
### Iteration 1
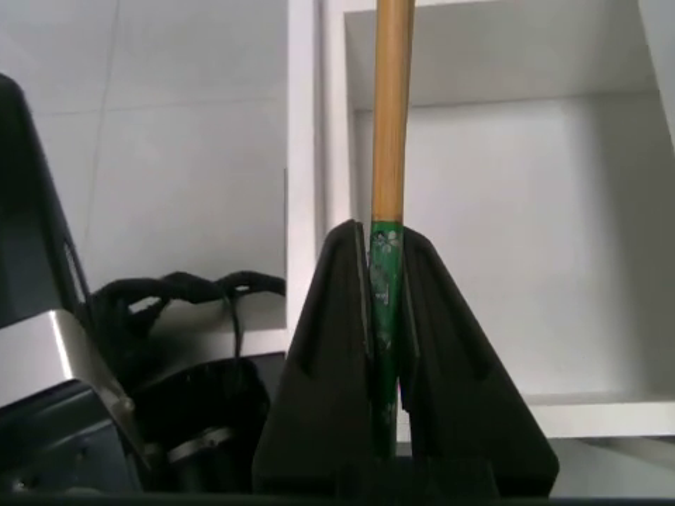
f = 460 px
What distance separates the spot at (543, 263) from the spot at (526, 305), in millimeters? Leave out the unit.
43

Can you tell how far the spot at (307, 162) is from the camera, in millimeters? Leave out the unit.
288


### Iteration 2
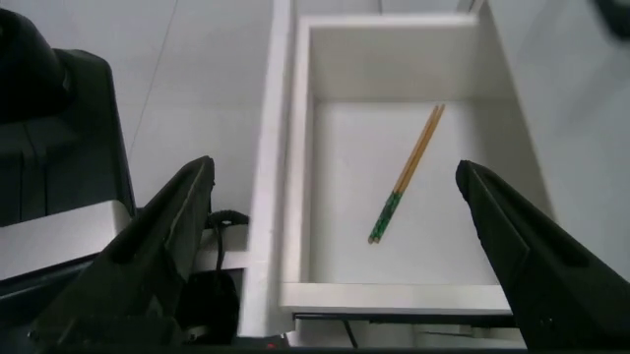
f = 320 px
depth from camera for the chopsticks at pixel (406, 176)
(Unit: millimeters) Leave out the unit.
438

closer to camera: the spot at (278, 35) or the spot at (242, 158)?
spot at (278, 35)

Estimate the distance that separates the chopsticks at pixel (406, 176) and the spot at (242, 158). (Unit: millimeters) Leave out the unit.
517

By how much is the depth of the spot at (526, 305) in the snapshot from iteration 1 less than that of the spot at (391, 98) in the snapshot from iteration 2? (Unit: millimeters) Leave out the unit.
70


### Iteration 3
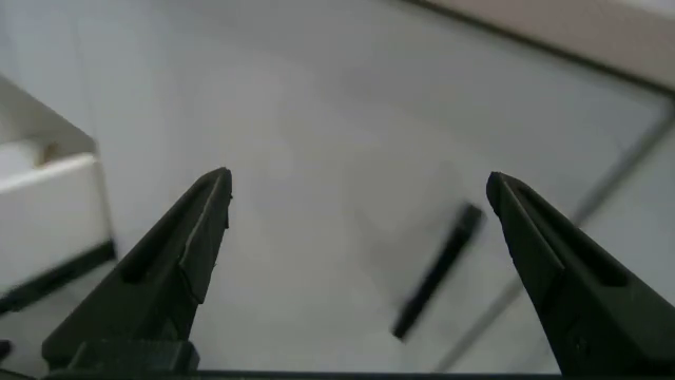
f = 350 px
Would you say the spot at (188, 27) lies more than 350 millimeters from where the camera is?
no

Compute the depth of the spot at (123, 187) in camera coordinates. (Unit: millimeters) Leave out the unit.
349

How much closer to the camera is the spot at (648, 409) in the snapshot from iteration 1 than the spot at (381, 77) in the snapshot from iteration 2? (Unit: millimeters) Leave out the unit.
183

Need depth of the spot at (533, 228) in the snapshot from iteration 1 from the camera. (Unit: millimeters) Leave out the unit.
427


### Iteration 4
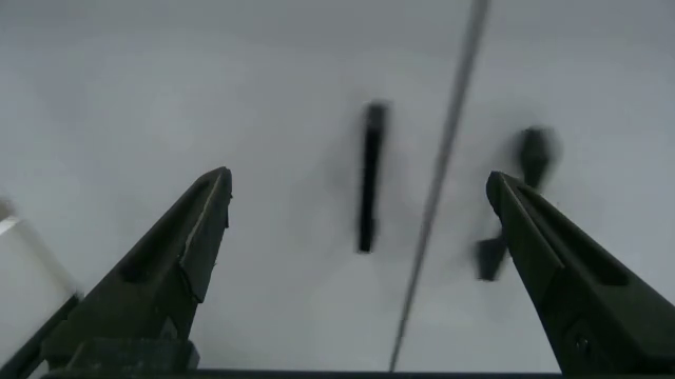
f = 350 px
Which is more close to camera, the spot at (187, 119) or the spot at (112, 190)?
spot at (187, 119)

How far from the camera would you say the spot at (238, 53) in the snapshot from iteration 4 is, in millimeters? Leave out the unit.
185

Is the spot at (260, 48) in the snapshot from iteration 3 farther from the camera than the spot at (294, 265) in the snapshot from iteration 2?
no

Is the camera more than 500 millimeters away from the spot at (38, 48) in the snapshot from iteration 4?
no

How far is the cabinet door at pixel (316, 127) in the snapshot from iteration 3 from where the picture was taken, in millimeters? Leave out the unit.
210

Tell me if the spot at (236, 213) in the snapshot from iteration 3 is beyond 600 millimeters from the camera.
no

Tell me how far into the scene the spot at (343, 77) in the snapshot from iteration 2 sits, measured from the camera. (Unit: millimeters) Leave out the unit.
449

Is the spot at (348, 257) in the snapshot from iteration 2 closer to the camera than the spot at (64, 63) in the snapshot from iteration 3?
no

